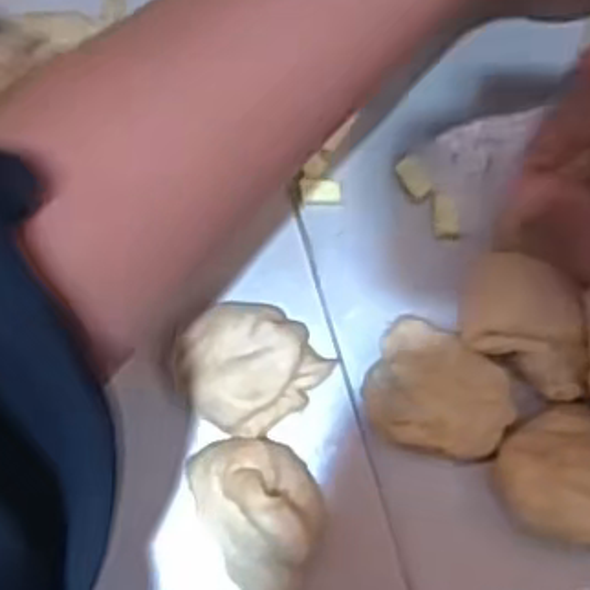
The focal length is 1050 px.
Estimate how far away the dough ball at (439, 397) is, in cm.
38.2
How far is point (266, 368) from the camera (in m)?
0.381
